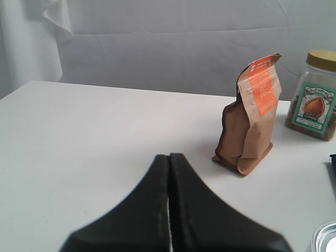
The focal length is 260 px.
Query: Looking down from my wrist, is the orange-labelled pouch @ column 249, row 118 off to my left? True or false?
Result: false
